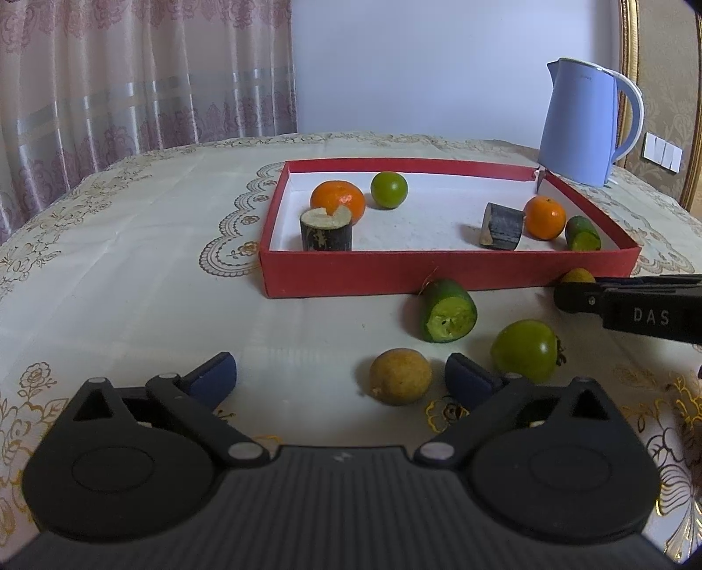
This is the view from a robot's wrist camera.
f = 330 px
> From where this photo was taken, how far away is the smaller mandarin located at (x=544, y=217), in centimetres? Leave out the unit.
24.7
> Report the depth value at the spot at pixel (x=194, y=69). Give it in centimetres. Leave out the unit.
73.5
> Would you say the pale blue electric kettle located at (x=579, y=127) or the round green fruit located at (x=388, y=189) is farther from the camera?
pale blue electric kettle
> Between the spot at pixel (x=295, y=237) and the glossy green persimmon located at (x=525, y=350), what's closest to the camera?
glossy green persimmon located at (x=525, y=350)
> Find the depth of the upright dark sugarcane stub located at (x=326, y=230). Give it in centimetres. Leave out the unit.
19.8
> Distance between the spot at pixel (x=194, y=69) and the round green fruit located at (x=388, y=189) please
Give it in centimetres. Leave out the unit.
84.2
